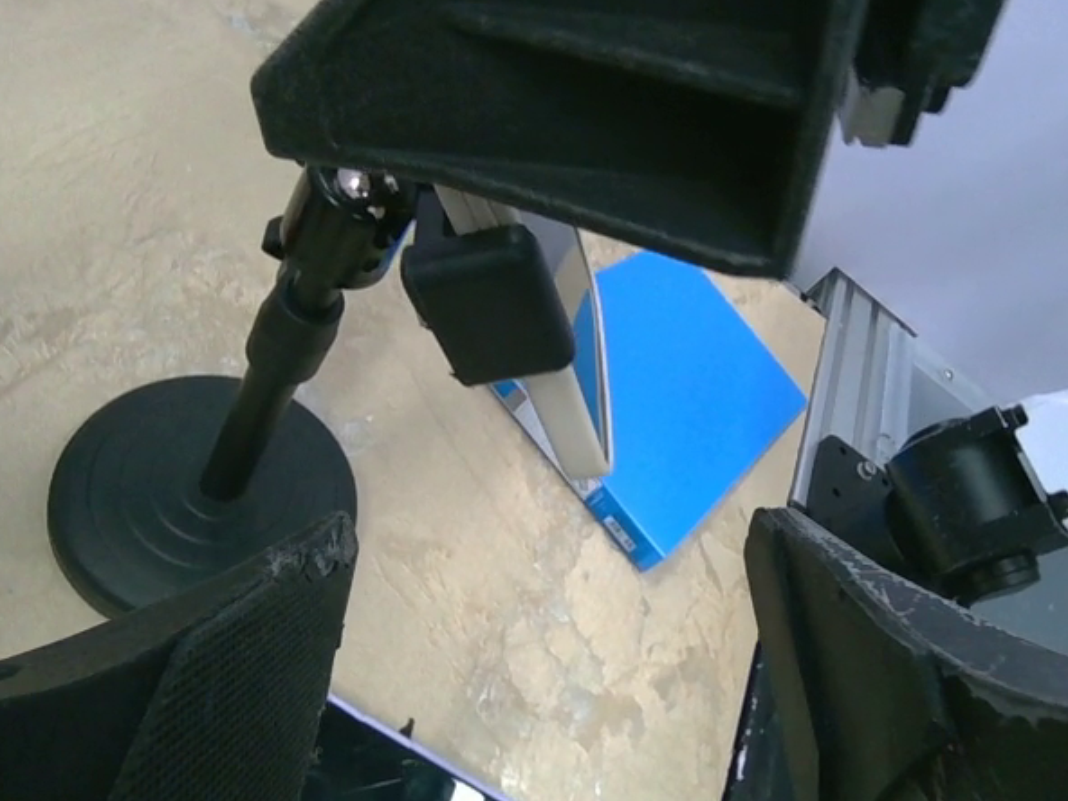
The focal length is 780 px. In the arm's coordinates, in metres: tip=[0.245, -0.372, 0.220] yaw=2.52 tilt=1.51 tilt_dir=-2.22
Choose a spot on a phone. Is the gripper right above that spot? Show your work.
Phone: pixel (379, 782)
Going straight down, the gripper lands at: (318, 761)
Offset right in the picture ≈ 0.022 m
Offset up in the picture ≈ -0.006 m
Picture right, in the arm's axes = (cos(yaw), sin(yaw)) = (cos(2.52), sin(2.52)) = (-0.813, 0.582)
Picture up, in the arm's axes = (-sin(yaw), cos(yaw)) = (-0.582, -0.813)
Move = offset right · picture right + offset up · picture up = 0.022 · (-0.813, 0.582) + (-0.006) · (-0.582, -0.813) = (-0.014, 0.018) m
Goal = tip + move = (0.245, -0.372) + (-0.014, 0.018) = (0.231, -0.354) m
Distance to move = √((-0.014)² + 0.018²) = 0.023 m
Lined up (within 0.02 m)? 0.023 ≥ 0.02, so no
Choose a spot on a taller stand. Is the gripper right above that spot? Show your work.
Taller stand: pixel (188, 516)
Going straight down, the gripper lands at: (318, 761)
Offset right in the picture ≈ -0.071 m
Offset up in the picture ≈ 0.075 m
Picture right, in the arm's axes = (cos(yaw), sin(yaw)) = (cos(2.52), sin(2.52)) = (-0.813, 0.582)
Picture up, in the arm's axes = (-sin(yaw), cos(yaw)) = (-0.582, -0.813)
Move = offset right · picture right + offset up · picture up = -0.071 · (-0.813, 0.582) + 0.075 · (-0.582, -0.813) = (0.014, -0.102) m
Goal = tip + move = (0.245, -0.372) + (0.014, -0.102) = (0.259, -0.474) m
Distance to move = √(0.014² + (-0.102)²) = 0.103 m
Lined up (within 0.02 m)? 0.103 ≥ 0.02, so no
